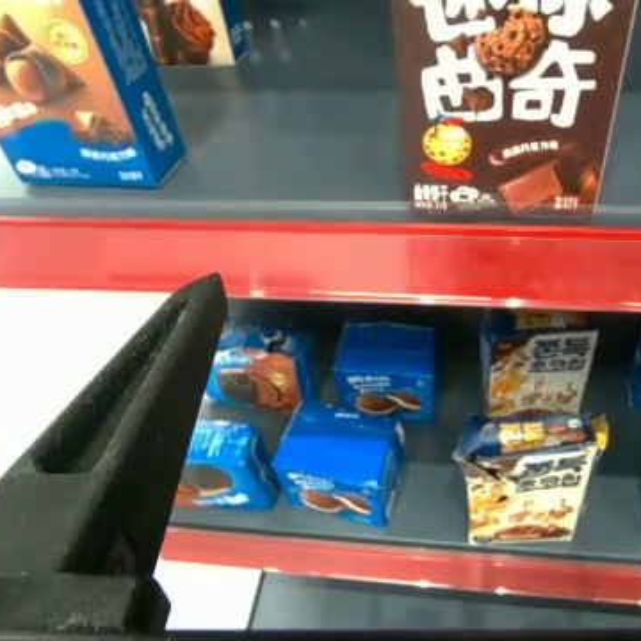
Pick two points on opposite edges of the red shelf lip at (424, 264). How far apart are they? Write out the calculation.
Actual span: about 4.0 cm
Endpoints: (423, 301), (426, 222)
Apparent span = sqrt((426 - 423)^2 + (301 - 222)^2) = 79 px
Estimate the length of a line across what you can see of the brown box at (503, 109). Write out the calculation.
Actual span: about 8.8 cm
Endpoints: (399, 109), (613, 109)
Apparent span = 613 - 399 = 214 px
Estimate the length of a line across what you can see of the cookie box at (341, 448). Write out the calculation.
Actual span: about 10.1 cm
Endpoints: (327, 513), (350, 412)
Apparent span = sqrt((350 - 327)^2 + (513 - 412)^2) = 104 px
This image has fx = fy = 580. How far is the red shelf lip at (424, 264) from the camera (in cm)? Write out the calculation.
Distance = focal length * actual span / apparent span = 580 * 4.0 / 79 = 29.4 cm
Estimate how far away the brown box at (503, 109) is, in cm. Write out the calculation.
Distance = focal length * actual span / apparent span = 580 * 8.8 / 214 = 23.9 cm
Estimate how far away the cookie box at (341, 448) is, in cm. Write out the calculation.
Distance = focal length * actual span / apparent span = 580 * 10.1 / 104 = 56.3 cm
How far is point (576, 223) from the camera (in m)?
0.272
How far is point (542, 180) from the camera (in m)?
0.262
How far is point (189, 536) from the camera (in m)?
0.586
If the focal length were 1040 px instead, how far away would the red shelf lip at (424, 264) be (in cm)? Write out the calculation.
Distance = focal length * actual span / apparent span = 1040 * 4.0 / 79 = 52.7 cm
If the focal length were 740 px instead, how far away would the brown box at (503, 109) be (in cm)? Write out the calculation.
Distance = focal length * actual span / apparent span = 740 * 8.8 / 214 = 30.4 cm
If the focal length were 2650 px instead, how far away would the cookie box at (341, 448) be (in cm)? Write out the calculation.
Distance = focal length * actual span / apparent span = 2650 * 10.1 / 104 = 257.4 cm
